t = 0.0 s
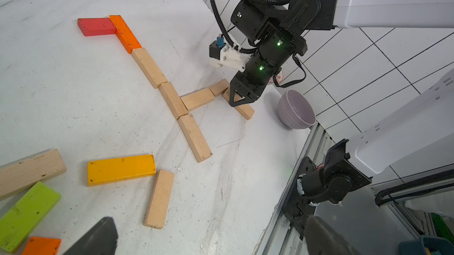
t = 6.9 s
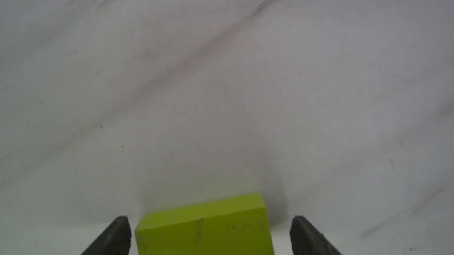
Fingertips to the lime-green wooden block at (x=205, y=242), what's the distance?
Approx. 1.0 cm
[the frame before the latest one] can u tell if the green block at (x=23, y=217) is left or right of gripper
Left
